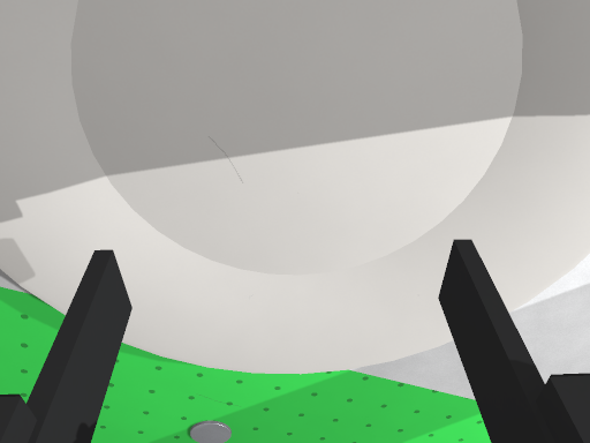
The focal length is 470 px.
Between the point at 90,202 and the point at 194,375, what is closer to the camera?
the point at 90,202

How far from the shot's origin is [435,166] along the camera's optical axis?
175 millimetres

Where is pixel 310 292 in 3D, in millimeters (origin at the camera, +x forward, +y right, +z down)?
(209, 7, 32)

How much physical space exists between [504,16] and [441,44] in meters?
0.020

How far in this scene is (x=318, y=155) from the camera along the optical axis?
17.0 cm

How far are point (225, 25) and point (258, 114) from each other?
3.0 cm

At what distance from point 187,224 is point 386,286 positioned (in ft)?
0.295

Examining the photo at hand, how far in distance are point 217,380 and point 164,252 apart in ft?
0.323

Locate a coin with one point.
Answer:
(210, 432)

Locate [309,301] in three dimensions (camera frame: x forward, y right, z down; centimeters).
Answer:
(21.0, 0.6, 3.6)

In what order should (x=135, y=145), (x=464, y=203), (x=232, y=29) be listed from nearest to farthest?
(x=232, y=29)
(x=135, y=145)
(x=464, y=203)

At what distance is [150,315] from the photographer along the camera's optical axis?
0.672 feet

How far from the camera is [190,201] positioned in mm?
180

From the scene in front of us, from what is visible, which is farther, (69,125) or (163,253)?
(163,253)

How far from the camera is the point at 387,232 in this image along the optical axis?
193 millimetres

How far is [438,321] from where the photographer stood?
213mm

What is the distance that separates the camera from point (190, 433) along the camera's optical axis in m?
0.284

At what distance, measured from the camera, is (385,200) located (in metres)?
0.183

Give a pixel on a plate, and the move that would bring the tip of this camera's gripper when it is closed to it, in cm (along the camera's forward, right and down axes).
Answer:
(292, 165), offset (7.6, 0.1, -3.1)
